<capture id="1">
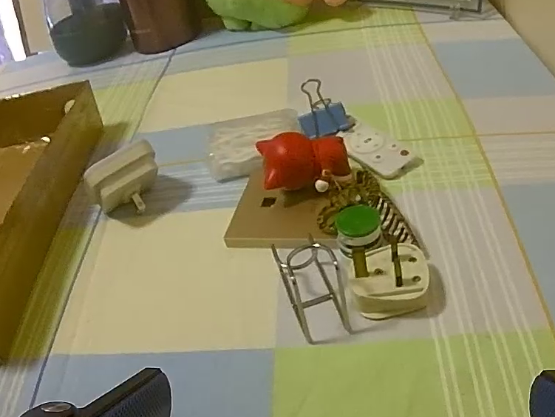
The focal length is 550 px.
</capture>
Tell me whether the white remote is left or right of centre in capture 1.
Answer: Right.
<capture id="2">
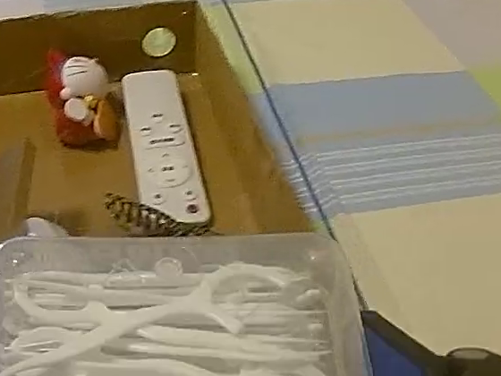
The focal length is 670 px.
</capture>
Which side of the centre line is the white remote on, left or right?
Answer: Left.
